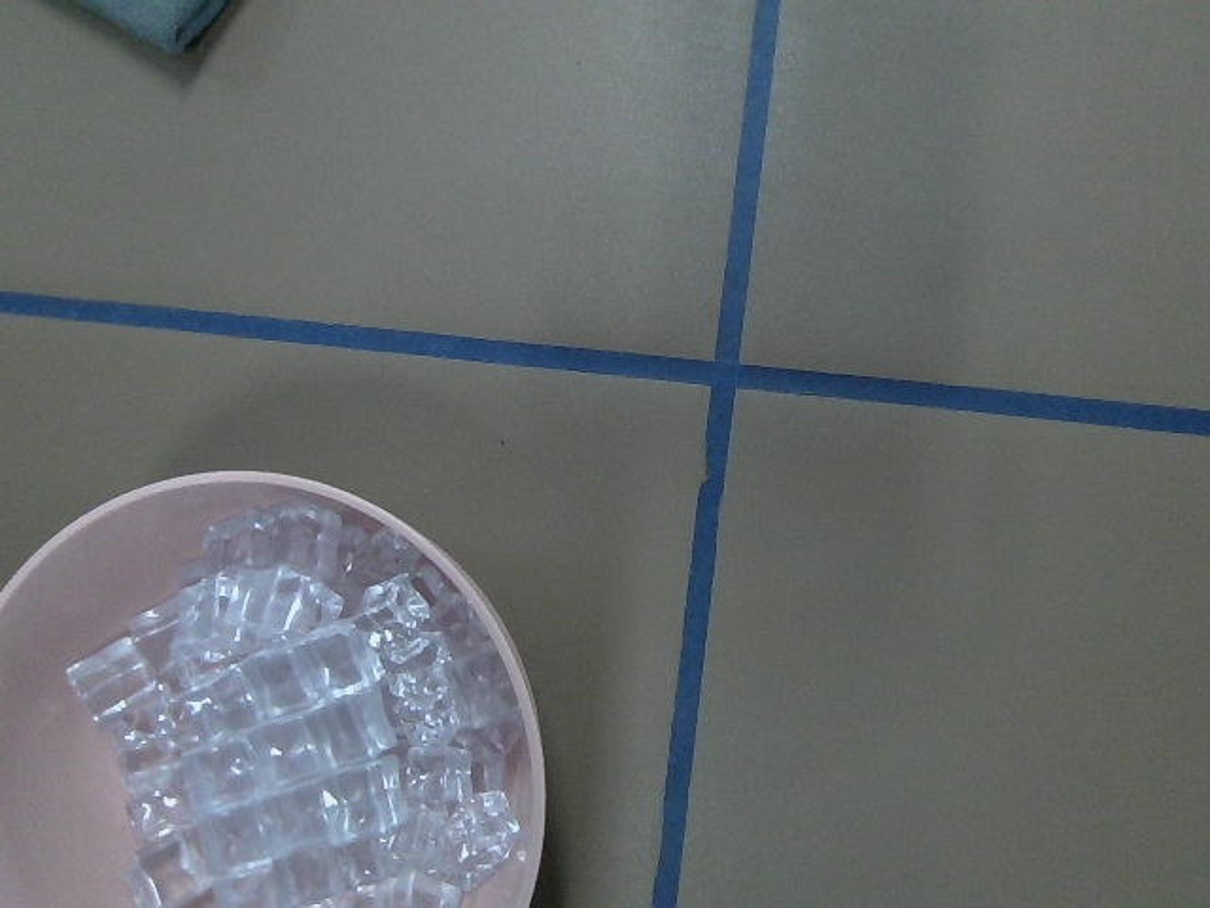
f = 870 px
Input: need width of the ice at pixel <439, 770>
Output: 2.3 cm.
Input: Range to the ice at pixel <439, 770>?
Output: 31.4 cm.
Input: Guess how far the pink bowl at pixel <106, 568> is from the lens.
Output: 30.9 cm.
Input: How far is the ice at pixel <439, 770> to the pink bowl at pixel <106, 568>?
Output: 13.8 cm.
